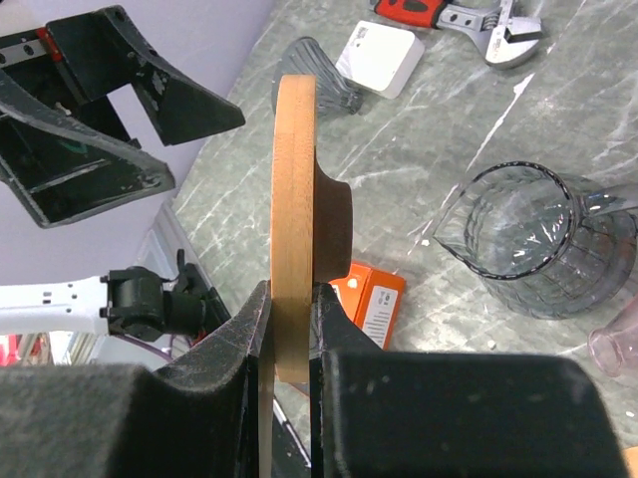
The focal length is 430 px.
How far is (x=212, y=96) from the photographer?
29.4cm

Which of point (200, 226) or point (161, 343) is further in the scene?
point (200, 226)

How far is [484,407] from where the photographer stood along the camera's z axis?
3.1 centimetres

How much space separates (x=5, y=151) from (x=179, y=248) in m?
0.50

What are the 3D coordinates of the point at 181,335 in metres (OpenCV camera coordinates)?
(-0.199, 0.139, 0.626)

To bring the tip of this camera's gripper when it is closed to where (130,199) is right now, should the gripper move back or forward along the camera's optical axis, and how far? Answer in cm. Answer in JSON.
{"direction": "forward", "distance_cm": 8.9}

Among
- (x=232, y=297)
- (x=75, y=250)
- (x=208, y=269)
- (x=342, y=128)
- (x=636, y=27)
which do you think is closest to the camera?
(x=636, y=27)

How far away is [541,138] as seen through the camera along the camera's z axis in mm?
362

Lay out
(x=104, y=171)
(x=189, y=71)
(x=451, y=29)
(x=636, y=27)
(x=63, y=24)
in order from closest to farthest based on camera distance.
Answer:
1. (x=104, y=171)
2. (x=63, y=24)
3. (x=636, y=27)
4. (x=451, y=29)
5. (x=189, y=71)

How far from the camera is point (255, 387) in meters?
0.07

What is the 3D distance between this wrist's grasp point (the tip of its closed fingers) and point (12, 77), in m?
0.23

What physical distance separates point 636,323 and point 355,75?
1.232ft

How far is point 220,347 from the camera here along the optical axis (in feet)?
0.28

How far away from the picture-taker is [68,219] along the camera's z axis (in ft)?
0.79

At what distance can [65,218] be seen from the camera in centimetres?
24.2

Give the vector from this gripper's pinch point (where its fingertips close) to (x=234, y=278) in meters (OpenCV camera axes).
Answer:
(-0.116, 0.039, 0.481)

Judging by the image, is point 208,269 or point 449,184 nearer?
point 449,184

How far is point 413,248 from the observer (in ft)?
1.40

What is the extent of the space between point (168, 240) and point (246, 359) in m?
0.76

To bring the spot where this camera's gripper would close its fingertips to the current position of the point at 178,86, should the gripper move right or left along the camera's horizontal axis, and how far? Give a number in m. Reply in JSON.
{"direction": "left", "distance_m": 0.090}

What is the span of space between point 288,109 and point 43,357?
53.86 inches

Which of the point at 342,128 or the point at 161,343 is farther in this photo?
the point at 161,343

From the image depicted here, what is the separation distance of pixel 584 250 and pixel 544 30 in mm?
230

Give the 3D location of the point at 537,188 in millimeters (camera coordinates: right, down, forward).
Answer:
(165, -38, 326)

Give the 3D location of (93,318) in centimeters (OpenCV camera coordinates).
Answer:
(-27.6, 9.7, 52.4)

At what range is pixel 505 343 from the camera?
0.34 metres

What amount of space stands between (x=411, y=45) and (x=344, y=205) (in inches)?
14.36
